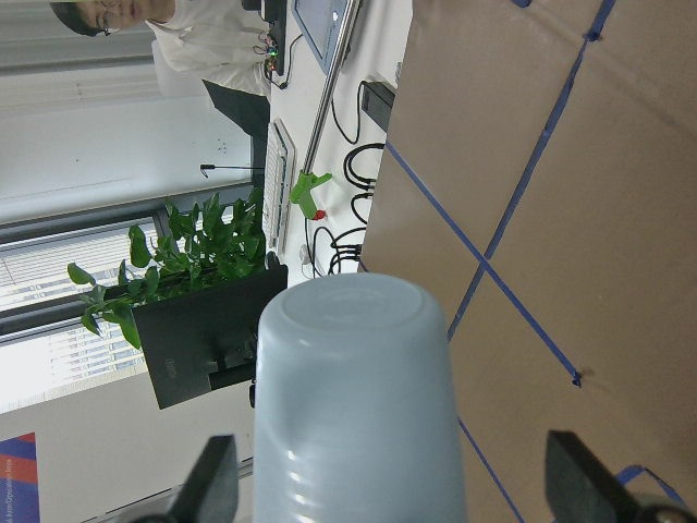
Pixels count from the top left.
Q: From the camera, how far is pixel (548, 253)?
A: Its depth is about 0.474 meters.
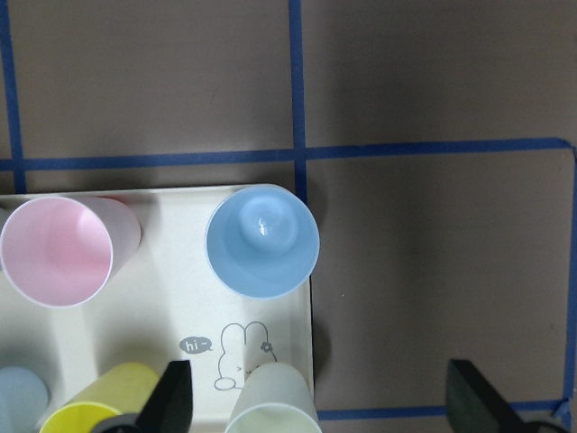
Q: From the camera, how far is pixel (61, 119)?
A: Its depth is about 0.348 meters.
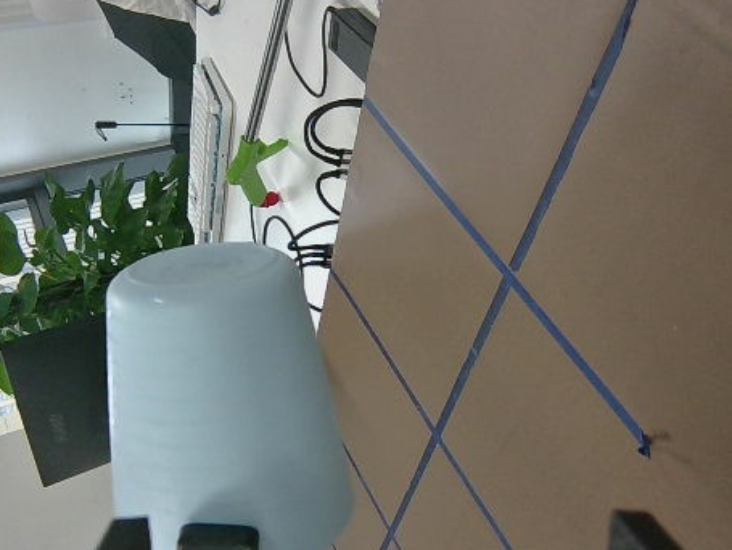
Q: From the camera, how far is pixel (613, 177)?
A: Its depth is about 0.465 meters.
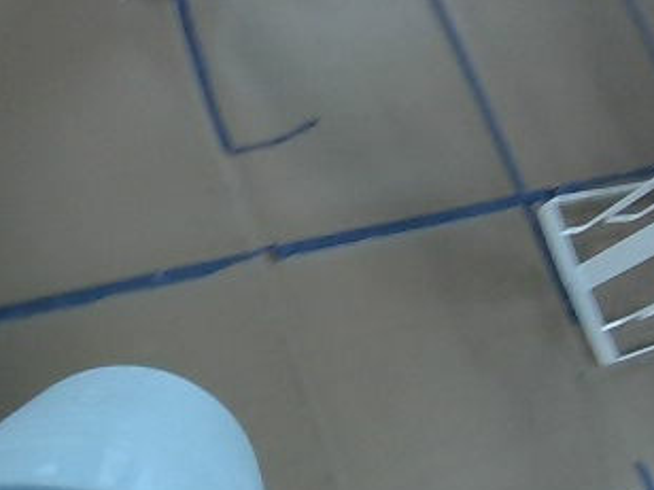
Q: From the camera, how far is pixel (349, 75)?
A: Its depth is about 0.747 meters.
